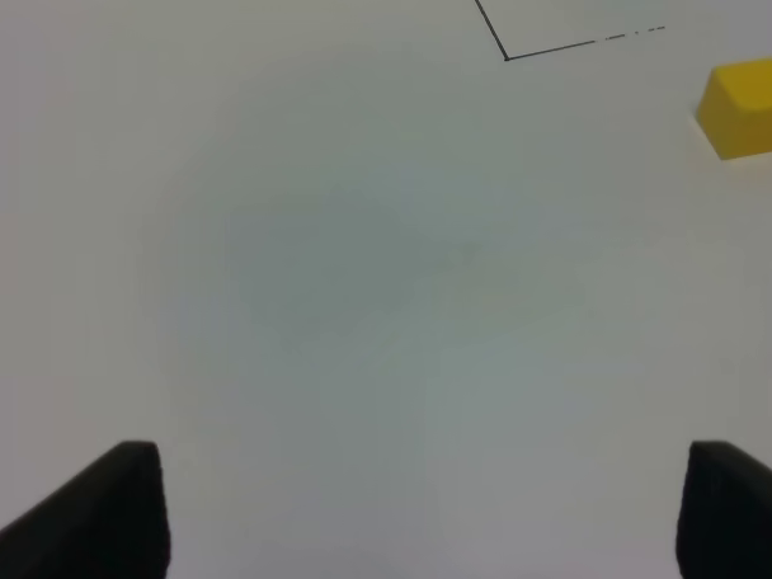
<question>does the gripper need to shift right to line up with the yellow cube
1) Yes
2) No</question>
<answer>1</answer>
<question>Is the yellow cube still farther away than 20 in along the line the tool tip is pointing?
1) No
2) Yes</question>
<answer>1</answer>
